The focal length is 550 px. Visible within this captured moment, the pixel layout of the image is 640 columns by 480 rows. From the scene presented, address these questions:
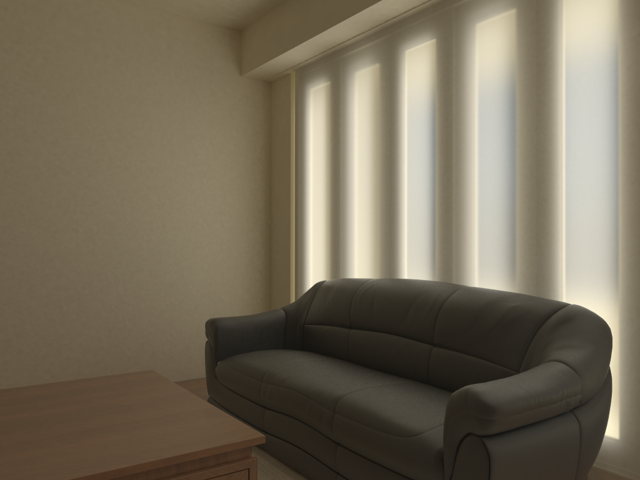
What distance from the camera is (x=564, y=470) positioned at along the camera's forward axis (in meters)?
2.02

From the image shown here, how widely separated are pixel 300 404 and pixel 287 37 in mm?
2822

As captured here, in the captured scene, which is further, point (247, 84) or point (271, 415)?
point (247, 84)

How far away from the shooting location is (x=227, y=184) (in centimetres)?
480

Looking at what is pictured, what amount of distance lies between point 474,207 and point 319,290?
1.23m

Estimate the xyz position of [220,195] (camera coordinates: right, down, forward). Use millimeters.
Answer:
(-856, -384, 4760)

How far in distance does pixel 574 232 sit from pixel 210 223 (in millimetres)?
2986

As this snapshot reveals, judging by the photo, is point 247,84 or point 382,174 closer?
point 382,174

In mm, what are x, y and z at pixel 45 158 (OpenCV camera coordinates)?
(-1970, -586, 3985)

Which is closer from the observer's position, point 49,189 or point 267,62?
point 49,189

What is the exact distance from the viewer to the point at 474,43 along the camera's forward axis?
123 inches

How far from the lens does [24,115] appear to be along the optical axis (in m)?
3.91

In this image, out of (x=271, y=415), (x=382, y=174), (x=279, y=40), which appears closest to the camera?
(x=271, y=415)

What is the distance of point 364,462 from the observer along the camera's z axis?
2.29 metres

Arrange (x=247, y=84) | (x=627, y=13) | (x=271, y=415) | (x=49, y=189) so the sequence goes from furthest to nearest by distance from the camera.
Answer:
(x=247, y=84) → (x=49, y=189) → (x=271, y=415) → (x=627, y=13)

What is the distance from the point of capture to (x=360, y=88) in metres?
3.95

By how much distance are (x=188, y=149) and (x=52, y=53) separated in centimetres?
119

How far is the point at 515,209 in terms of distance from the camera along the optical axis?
9.49 ft

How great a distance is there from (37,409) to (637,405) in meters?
2.49

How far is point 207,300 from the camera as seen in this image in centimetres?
469

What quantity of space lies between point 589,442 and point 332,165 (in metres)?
2.66

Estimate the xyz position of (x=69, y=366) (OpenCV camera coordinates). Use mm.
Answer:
(-1838, 929, 4070)

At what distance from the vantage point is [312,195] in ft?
14.6
